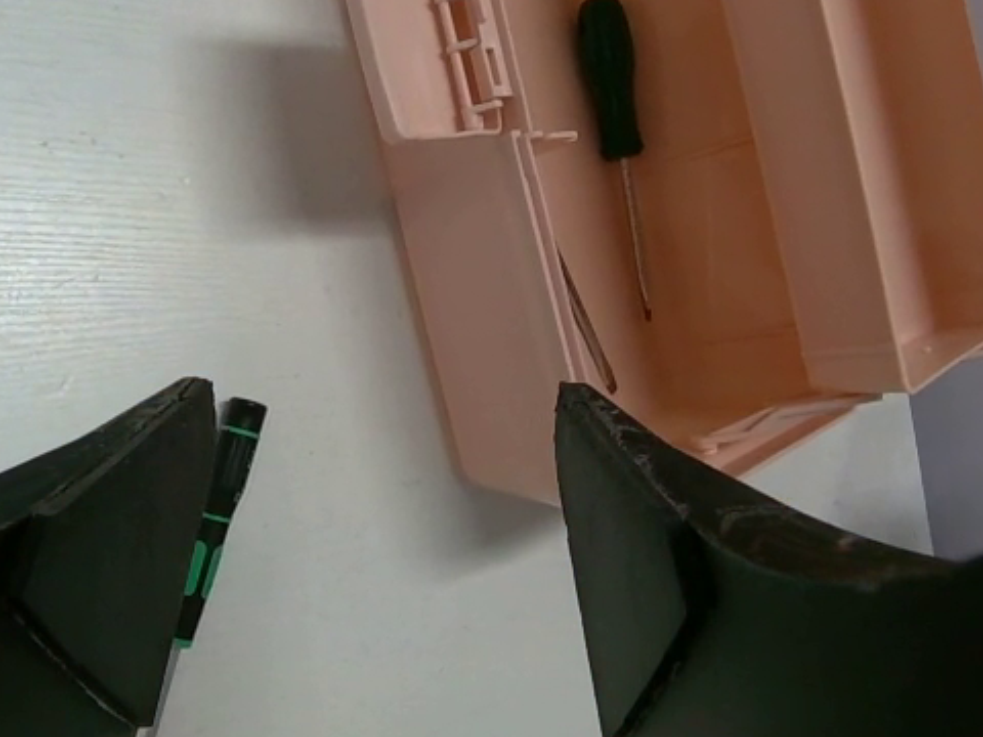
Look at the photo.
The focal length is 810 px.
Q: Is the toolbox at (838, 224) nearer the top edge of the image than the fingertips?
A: yes
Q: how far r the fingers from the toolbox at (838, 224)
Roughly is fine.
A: 28 centimetres
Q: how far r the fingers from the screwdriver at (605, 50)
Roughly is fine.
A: 38 centimetres
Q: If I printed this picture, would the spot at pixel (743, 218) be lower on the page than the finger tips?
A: no
